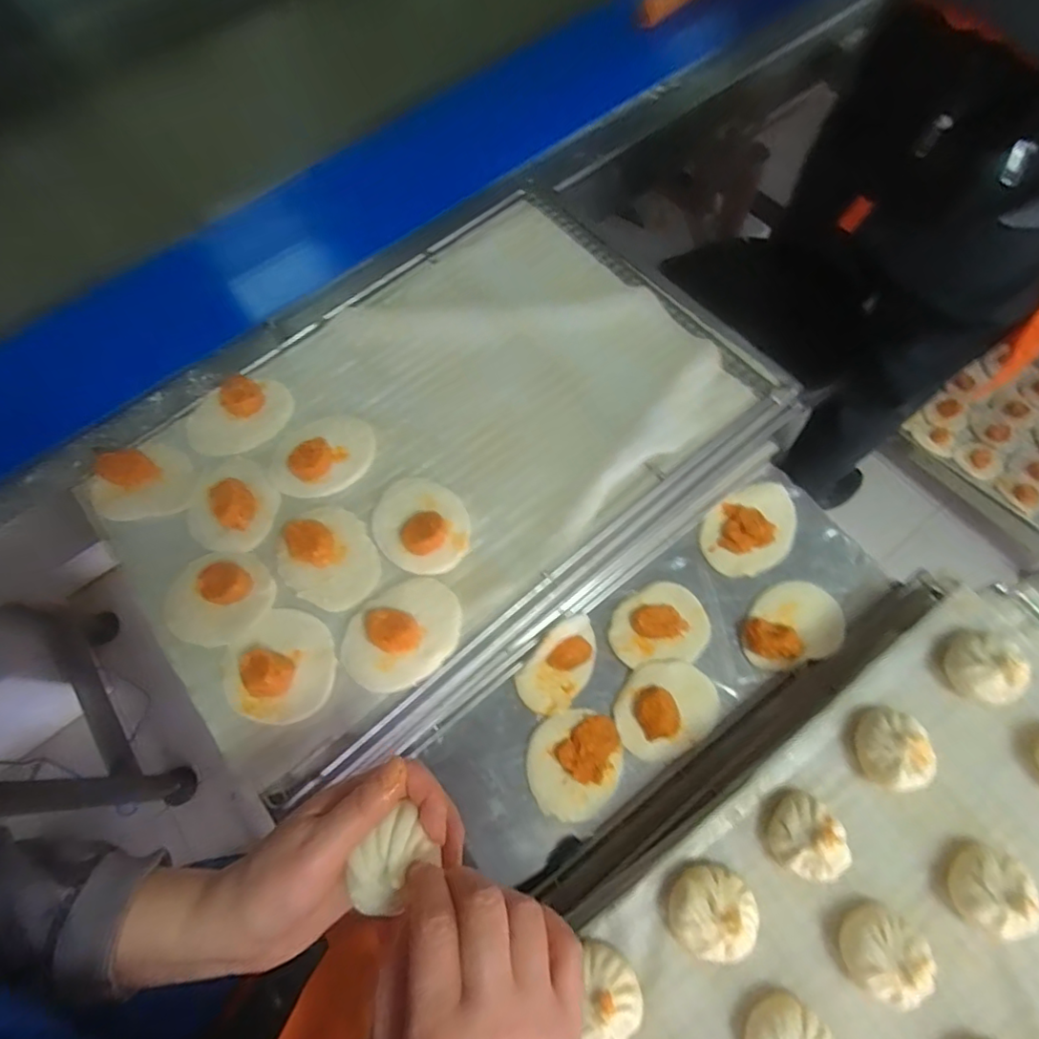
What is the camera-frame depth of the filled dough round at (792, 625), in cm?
57.6
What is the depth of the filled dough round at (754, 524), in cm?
61.7
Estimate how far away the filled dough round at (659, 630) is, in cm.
58.6
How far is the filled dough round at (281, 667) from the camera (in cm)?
48.4
